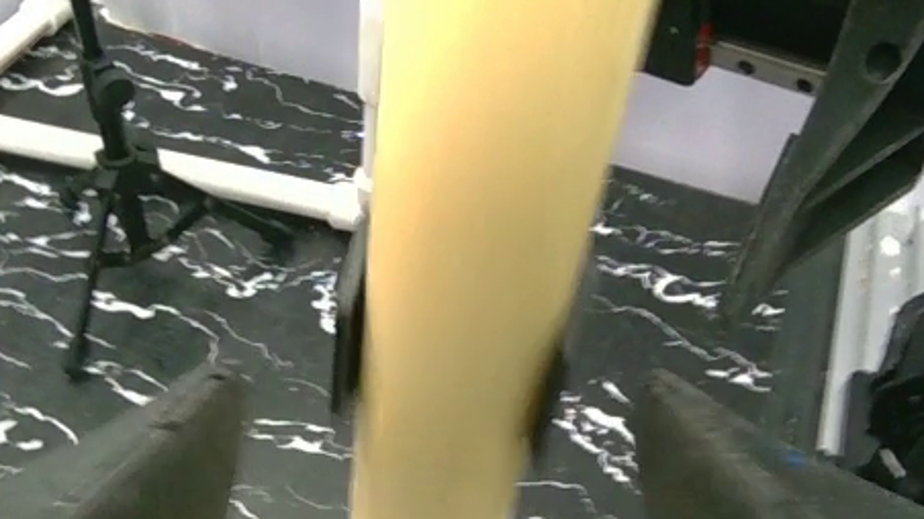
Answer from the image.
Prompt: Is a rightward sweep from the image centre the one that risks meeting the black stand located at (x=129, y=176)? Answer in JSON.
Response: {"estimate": "no"}

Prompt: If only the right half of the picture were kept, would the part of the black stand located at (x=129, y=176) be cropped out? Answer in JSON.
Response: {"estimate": "yes"}

